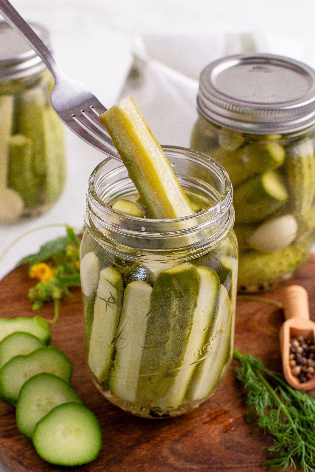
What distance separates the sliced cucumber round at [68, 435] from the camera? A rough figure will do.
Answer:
Roughly 459 millimeters from the viewpoint.
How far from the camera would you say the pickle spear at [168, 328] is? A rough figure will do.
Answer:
Roughly 439 millimeters from the viewpoint.
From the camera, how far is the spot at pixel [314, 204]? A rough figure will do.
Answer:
I'd estimate 580 millimeters.
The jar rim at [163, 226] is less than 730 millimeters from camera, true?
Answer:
yep
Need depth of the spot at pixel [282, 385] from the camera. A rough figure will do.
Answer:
529 millimeters.
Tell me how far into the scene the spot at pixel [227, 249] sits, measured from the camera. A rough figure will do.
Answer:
461 millimeters or so.
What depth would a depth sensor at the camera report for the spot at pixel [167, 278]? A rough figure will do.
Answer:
Estimated at 425 millimeters.
